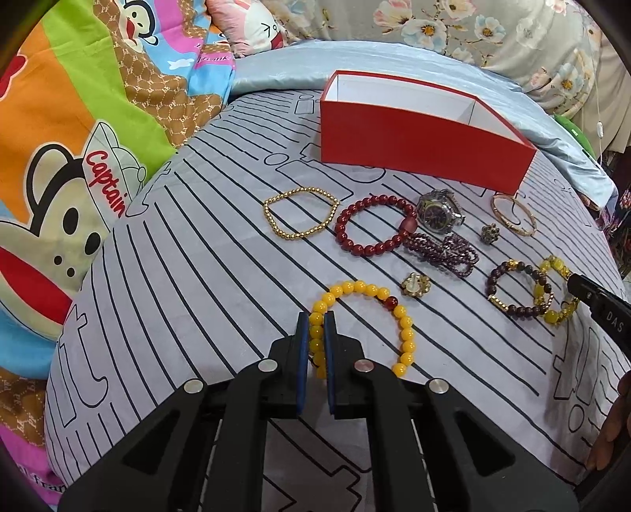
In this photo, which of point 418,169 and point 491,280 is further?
point 418,169

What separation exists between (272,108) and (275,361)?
0.381 metres

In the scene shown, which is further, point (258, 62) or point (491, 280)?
point (258, 62)

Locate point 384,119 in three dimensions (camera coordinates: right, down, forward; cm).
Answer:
(5.9, -11.8, 18.0)

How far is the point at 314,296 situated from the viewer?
147 millimetres

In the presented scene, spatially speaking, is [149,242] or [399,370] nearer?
[399,370]

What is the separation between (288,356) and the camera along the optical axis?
0.083 m

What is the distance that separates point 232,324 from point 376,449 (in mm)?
114

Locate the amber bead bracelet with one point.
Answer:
(406,335)

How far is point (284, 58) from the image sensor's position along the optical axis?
0.529 meters

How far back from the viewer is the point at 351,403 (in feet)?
0.202

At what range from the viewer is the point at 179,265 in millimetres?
161

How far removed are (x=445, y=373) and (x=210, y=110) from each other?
498mm

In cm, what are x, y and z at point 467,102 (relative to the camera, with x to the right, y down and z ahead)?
(24.1, -24.3, 27.2)

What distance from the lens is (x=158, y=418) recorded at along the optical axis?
4.3 centimetres

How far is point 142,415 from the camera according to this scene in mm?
94

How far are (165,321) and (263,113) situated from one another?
1.073 ft

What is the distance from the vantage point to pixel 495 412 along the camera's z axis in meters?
0.091
